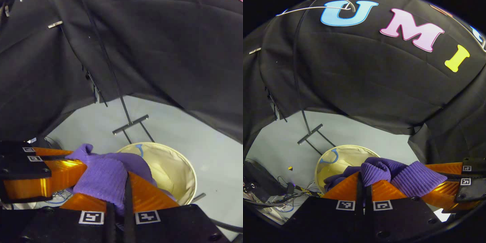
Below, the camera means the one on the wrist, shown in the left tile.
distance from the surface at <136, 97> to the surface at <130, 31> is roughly 0.536 m
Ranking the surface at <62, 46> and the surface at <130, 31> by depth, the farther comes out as the surface at <62, 46>.
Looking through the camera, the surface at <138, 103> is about 0.984 m away.
